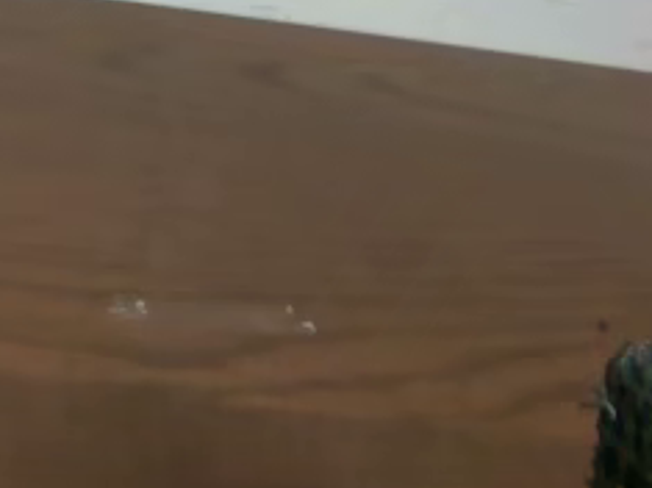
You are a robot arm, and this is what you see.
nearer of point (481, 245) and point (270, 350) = Point (270, 350).
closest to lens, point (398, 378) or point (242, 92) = Point (398, 378).
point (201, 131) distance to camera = 47 centimetres.
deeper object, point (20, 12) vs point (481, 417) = Point (20, 12).
